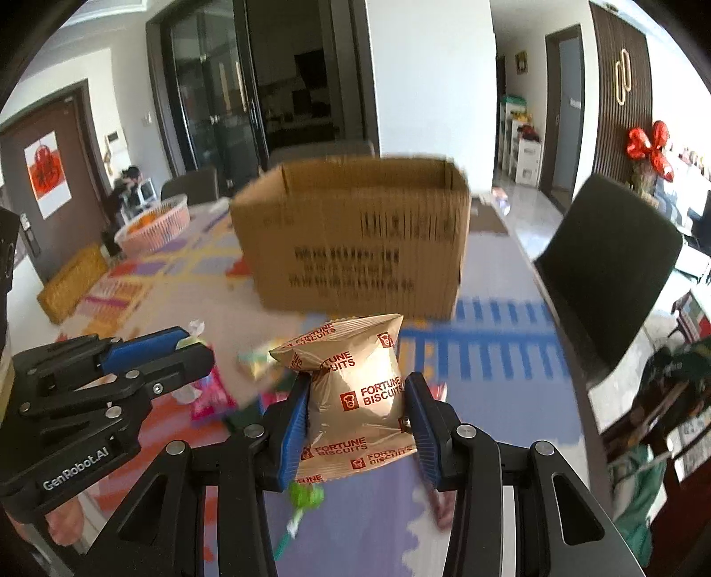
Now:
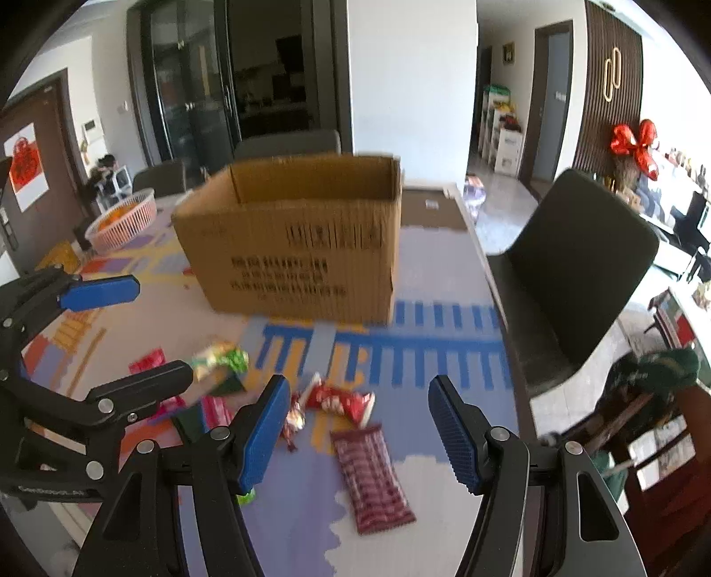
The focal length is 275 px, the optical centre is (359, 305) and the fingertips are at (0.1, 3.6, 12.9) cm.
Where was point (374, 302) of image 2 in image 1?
[441, 297]
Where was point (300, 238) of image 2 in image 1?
[373, 227]
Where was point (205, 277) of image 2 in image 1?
[261, 272]
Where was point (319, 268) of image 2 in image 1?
[390, 260]
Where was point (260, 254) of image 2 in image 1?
[328, 245]
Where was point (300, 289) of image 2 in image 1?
[367, 283]
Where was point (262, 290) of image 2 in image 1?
[324, 285]
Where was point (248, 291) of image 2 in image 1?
[308, 286]
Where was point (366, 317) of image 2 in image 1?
[431, 312]
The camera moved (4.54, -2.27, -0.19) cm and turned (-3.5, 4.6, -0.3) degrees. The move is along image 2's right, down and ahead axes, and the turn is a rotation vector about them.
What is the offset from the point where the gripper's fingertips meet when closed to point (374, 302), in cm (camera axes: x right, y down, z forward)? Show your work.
In image 1: (441, 297)
Lens distortion: small
With the camera's turn undone = (441, 297) rotated by (3.5, -4.6, 0.3) degrees = (418, 281)
Parallax in x = 418 - 374 = 44 px
Pixels from centre = 418 - 359 = 59 px
Depth = (focal length * move right - pixels from centre * move ahead) / parallax = (275 * 4.54 - 59 * (-0.19)) / 44 = (1248.5 - (-11.21)) / 44 = 1259.71 / 44 = 28.6 cm
Right of the camera = (x - centre x) * depth / focal length = (374 - 359) * 28.6 / 275 = 1.6 cm
Down from the camera = (y - centre y) * depth / focal length = (302 - 305) * 28.6 / 275 = -0.3 cm
From the fingertips = (right, down, depth) - fingertips = (1.6, -0.3, 28.6) - (0.1, 3.6, 12.9) = (1.5, -3.9, 15.7) cm
Would closing now pinch that exact spot? no
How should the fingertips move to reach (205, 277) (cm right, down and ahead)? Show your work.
In image 1: (261, 272)
Lens distortion: too large to triangulate
Depth by eye ~ 27.8 cm
Right of the camera ~ -17.6 cm
Down from the camera ~ -3.2 cm
From the fingertips = (right, down, depth) - fingertips = (-17.6, -3.2, 27.8) - (0.1, 3.6, 12.9) = (-17.7, -6.8, 14.9) cm
Would closing now pinch that exact spot? no
